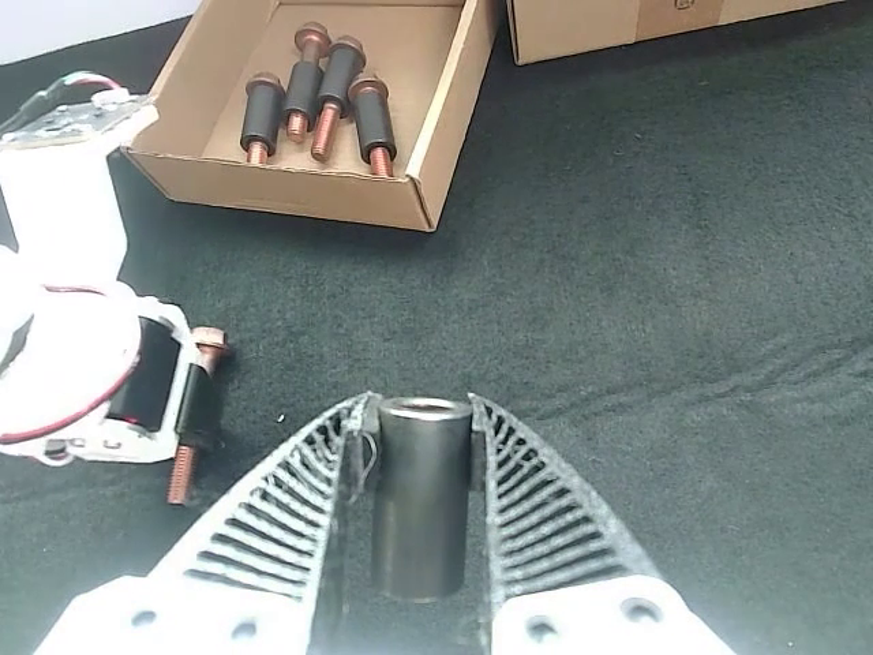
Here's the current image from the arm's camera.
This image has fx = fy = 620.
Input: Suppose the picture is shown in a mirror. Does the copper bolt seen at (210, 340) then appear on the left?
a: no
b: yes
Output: a: no
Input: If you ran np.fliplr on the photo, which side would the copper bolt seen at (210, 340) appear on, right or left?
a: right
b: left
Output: a: right
